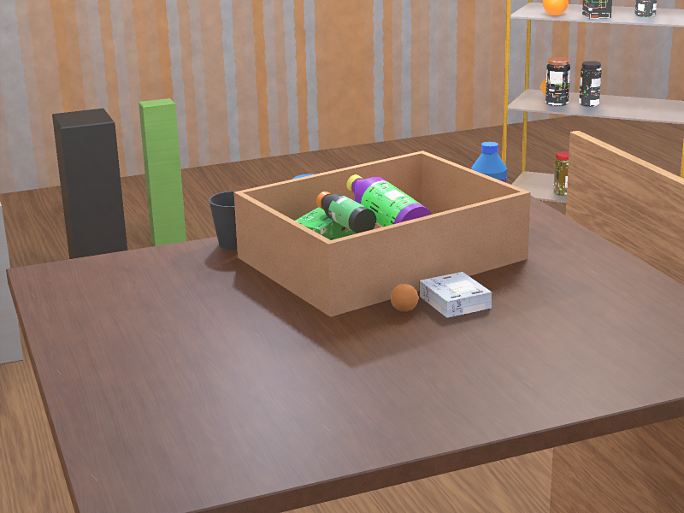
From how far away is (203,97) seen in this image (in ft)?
17.328

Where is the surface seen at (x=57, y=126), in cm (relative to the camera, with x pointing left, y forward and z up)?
(94.9, 381.8, 43.2)

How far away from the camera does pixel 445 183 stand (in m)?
2.087

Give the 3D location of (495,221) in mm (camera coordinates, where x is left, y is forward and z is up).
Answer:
(-253, 1885, 58)

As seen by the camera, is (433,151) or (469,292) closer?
(469,292)

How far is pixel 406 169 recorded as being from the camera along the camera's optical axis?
83.56 inches

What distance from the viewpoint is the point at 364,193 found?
1889 millimetres

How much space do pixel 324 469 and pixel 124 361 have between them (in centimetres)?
41.2

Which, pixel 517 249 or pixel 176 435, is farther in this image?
pixel 517 249

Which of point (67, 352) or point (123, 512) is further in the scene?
point (67, 352)

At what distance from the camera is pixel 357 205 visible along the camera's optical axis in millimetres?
1863

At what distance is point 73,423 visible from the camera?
57.97 inches

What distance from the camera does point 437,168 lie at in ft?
6.886

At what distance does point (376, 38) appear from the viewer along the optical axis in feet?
18.062

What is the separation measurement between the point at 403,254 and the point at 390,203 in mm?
94

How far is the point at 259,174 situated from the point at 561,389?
3823mm

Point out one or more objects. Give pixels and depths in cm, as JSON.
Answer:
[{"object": "box", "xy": [455, 294], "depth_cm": 175.3}, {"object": "bottle", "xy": [385, 200], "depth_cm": 185.1}]

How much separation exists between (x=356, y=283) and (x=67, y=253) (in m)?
2.842
